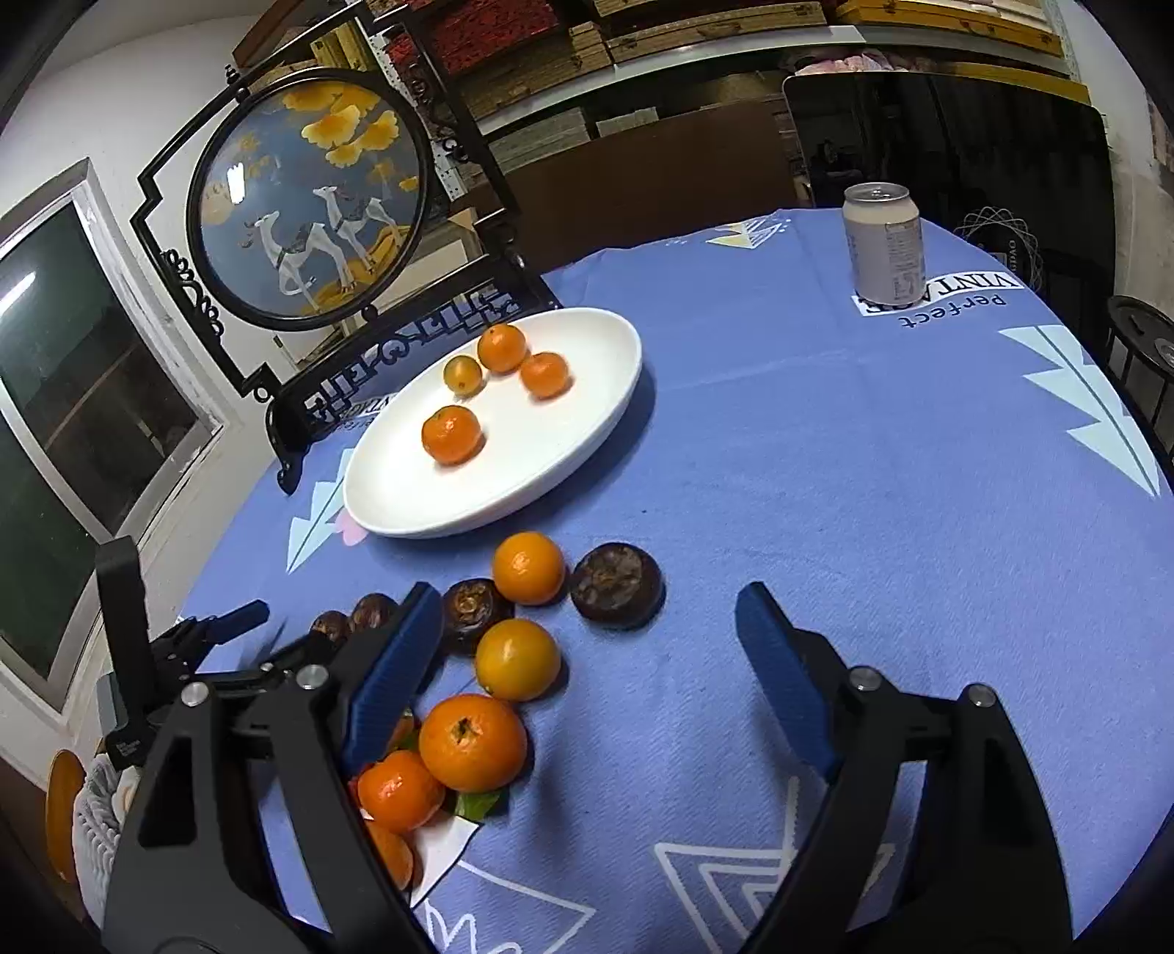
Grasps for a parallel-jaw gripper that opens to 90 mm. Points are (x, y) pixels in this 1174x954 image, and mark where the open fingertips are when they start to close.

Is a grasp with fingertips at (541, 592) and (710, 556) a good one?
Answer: No

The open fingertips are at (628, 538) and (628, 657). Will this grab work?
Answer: Yes

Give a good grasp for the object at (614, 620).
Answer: [[610, 669], [628, 531]]

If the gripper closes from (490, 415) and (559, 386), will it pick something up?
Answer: No

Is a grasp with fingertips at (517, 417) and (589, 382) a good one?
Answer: No

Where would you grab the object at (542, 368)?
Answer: [[520, 413], [584, 360]]

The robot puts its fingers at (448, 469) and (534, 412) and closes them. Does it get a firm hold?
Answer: No

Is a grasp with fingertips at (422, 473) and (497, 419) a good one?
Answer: Yes

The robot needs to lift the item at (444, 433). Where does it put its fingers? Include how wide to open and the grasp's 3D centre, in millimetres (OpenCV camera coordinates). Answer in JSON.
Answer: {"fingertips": [[433, 486], [485, 413]], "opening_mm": 77, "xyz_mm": [-97, -14, 333]}

